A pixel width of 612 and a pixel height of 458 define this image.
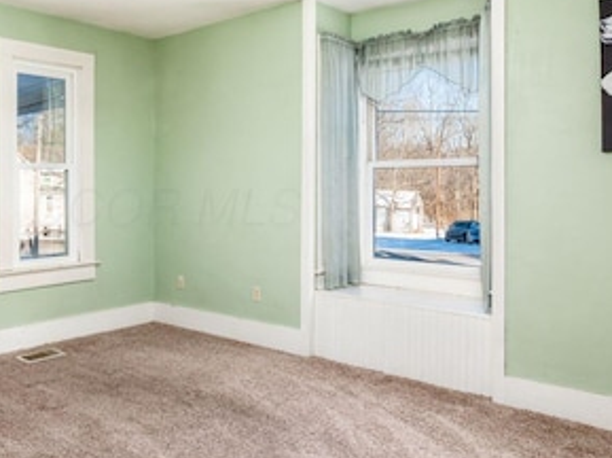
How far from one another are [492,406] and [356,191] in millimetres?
1799

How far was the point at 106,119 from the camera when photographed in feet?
15.5

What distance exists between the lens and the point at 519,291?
3670 millimetres

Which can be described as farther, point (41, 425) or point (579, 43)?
point (579, 43)

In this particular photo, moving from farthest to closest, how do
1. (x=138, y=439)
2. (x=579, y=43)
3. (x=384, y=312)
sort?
(x=384, y=312) → (x=579, y=43) → (x=138, y=439)

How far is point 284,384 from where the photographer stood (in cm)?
376

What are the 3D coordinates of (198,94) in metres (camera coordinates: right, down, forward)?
(-0.96, -1.17, 4.93)

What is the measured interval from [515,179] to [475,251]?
0.90 metres

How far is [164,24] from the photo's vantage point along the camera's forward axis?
4.70 metres

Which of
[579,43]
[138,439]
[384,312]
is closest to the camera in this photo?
[138,439]

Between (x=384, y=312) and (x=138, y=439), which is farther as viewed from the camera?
(x=384, y=312)

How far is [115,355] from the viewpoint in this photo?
410cm

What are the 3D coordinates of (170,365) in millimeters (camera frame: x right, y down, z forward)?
(-960, 949, 3958)

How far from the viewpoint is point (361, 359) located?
4.25 metres

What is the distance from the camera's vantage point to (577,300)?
3.53 m

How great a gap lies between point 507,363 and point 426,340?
0.48 metres

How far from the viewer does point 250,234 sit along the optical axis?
469 cm

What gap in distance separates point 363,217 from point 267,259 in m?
0.82

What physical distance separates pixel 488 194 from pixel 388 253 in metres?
1.10

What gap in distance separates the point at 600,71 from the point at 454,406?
6.33ft

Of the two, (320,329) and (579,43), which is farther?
(320,329)

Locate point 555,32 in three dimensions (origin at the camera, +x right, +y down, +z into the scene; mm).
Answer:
(1278, -1065, 3511)

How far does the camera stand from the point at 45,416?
2916mm
